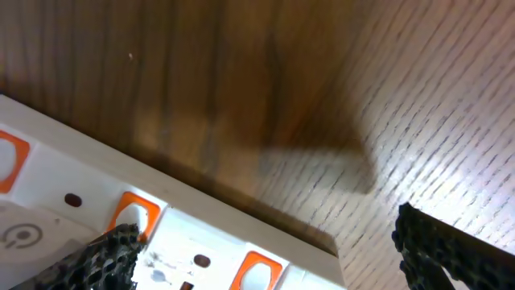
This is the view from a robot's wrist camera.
Question: On which side, left or right, of the fingers is the orange-framed switch at (22, 146)?
Answer: Hmm, left.

Question: Measured only along the gripper's pointing direction, how far away from the fingertips is the orange-framed switch at (22, 146)?
Answer: The orange-framed switch at (22, 146): 1.7 centimetres.

Question: What vertical offset, in the gripper frame, lies between the orange-framed switch at (22, 146) and the gripper's approach axis?
Answer: 2.9 centimetres up in the tool frame.

